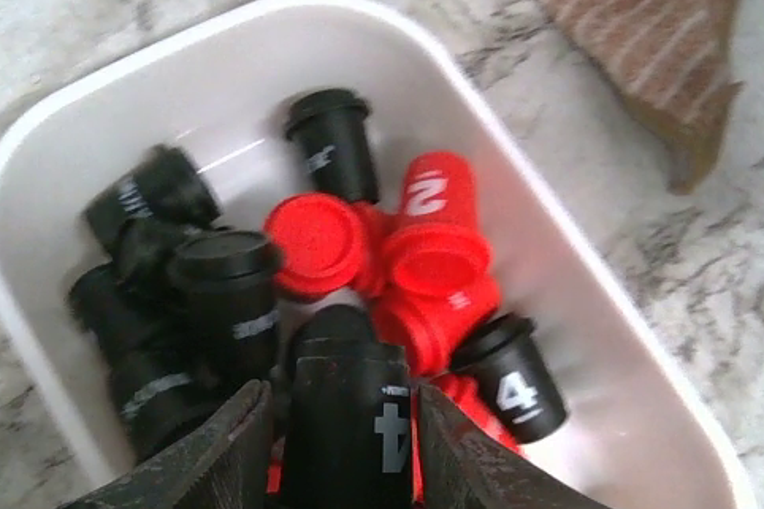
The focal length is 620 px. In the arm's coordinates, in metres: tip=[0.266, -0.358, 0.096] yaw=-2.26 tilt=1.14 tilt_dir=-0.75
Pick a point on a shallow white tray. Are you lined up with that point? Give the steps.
Shallow white tray: at (641, 446)
Going straight down, the gripper lands at: (326, 397)
Offset right in the picture ≈ 0.119 m
Offset up in the picture ≈ -0.007 m
Picture right, in the arm's axes = (cos(yaw), sin(yaw)) = (cos(-2.26), sin(-2.26)) = (-0.636, -0.772)
Picture up, in the arm's axes = (-sin(yaw), cos(yaw)) = (0.772, -0.636)
Move = offset right × picture right + offset up × picture up = 0.119 × (-0.636, -0.772) + (-0.007) × (0.772, -0.636) = (-0.081, -0.087) m
Target = tip + move = (0.266, -0.358) + (-0.081, -0.087) = (0.185, -0.445) m
Length of the move = √((-0.081)² + (-0.087)²) = 0.119 m
Lined up (within 0.02 m)? 0.119 ≥ 0.02, so no
